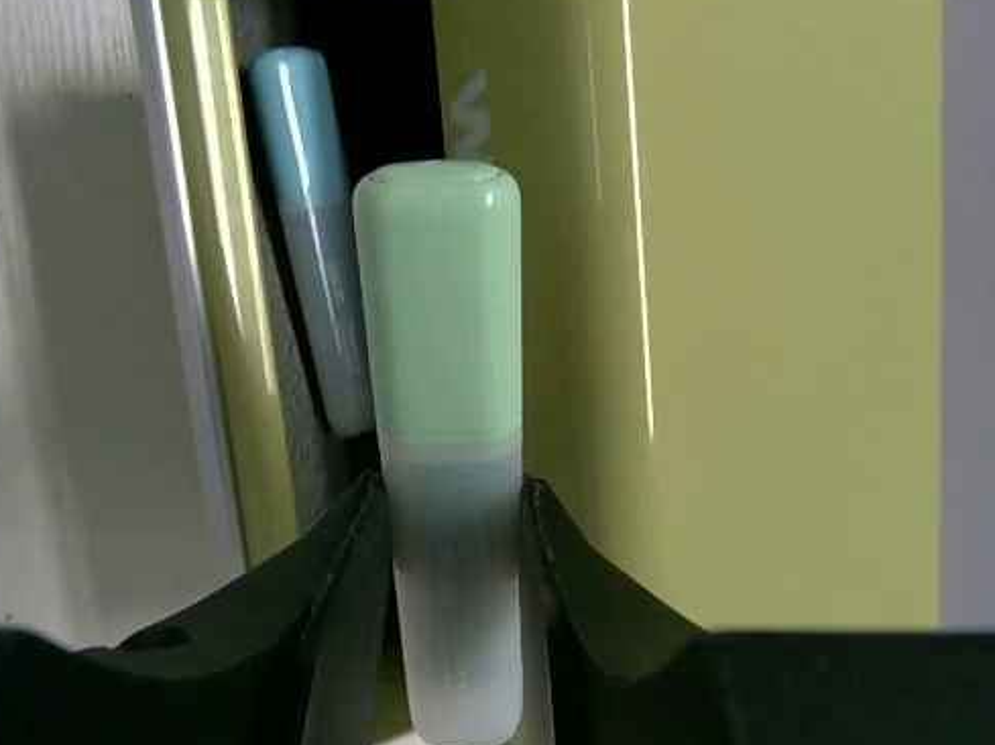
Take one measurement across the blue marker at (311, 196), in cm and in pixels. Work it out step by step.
Actual size ≈ 11.7 cm
Opposite edges: (282, 47), (359, 432)
Apparent size = √((359 - 282)² + (432 - 47)²) = 393 px
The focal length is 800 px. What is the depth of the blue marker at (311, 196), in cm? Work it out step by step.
Depth = focal length · actual size / apparent size = 800 · 11.7 / 393 = 23.8 cm
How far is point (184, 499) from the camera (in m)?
0.33
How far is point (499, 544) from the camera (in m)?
0.14
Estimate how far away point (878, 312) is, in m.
0.23
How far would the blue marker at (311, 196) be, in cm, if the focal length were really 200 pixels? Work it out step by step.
Depth = focal length · actual size / apparent size = 200 · 11.7 / 393 = 6.0 cm
